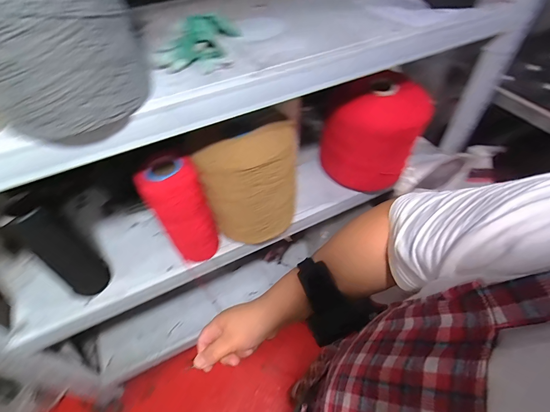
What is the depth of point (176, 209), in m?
0.662
